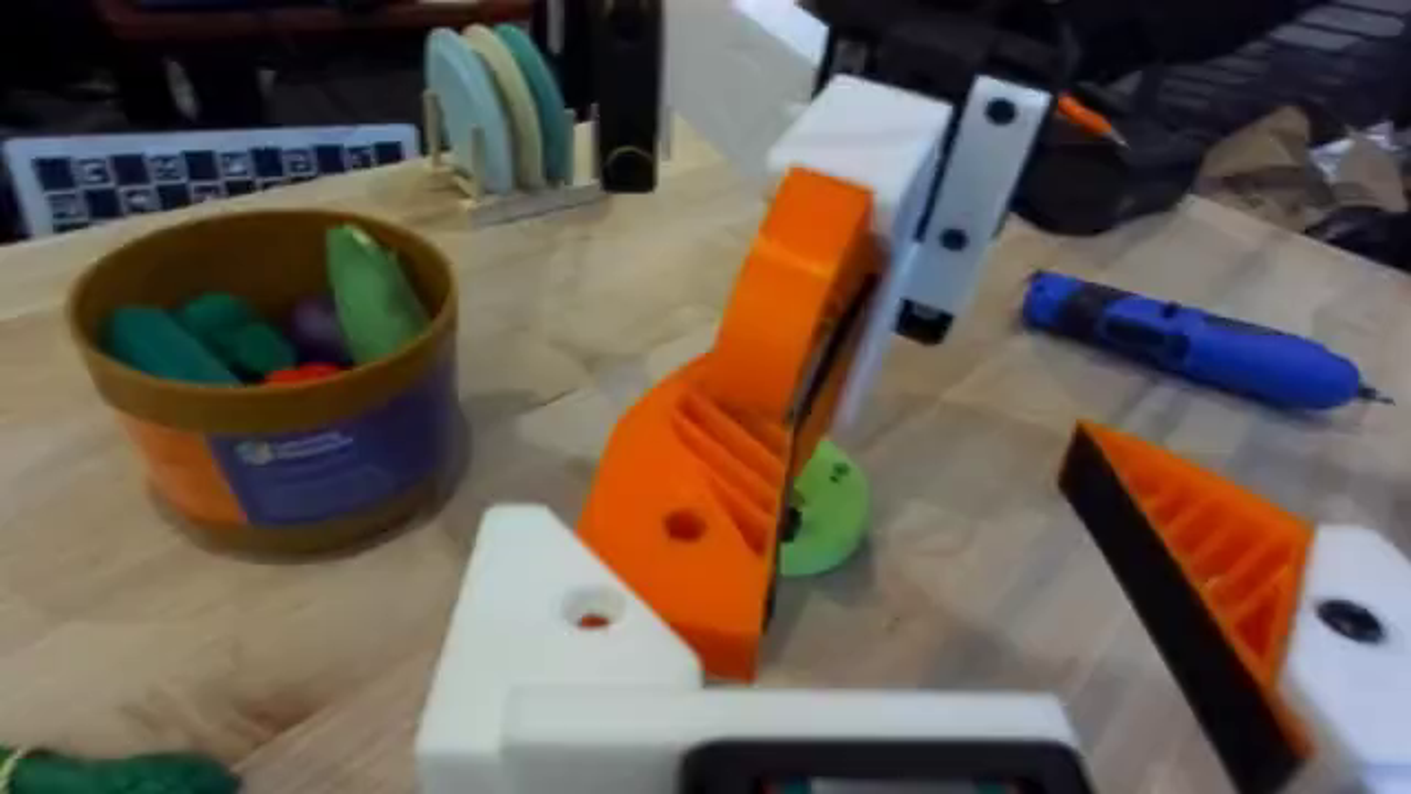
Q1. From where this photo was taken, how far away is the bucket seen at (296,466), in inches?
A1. about 11.7in

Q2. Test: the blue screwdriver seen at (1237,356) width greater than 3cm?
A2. yes

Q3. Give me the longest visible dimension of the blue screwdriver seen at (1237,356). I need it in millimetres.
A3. about 257mm

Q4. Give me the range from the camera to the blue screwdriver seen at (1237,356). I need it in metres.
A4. about 0.511m

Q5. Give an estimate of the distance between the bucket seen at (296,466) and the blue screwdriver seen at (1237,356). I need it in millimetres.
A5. about 539mm

